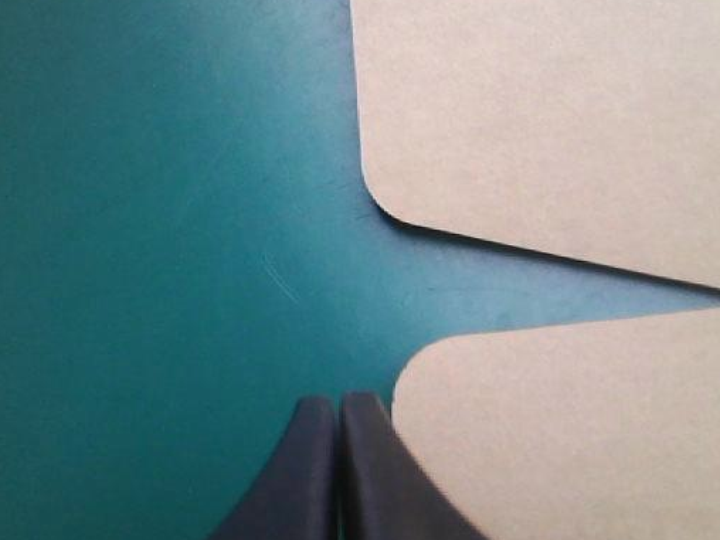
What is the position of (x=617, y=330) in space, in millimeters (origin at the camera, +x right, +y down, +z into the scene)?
(65, 15, 182)

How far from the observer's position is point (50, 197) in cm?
21.2

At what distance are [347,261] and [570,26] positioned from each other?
0.293 ft

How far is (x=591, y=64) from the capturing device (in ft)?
0.636

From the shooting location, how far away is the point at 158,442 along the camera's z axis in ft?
0.645

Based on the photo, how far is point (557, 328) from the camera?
0.184 m

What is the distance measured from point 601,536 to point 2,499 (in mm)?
164

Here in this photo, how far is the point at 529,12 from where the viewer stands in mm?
199

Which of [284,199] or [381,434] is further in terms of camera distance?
[284,199]

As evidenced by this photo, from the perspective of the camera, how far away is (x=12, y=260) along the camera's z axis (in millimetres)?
211

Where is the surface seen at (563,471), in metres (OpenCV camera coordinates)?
(0.051, 0.050, 0.179)

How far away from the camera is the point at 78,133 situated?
0.703 ft

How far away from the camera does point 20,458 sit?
20.1 cm

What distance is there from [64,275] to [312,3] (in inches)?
4.36

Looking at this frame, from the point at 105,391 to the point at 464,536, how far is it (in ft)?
0.495

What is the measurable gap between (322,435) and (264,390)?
0.098 m

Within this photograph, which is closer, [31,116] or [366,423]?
[366,423]

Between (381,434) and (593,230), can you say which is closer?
(381,434)

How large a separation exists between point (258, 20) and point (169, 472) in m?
0.136

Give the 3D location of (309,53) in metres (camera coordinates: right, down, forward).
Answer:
(-0.015, -0.065, 0.208)

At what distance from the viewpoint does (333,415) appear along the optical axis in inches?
4.25
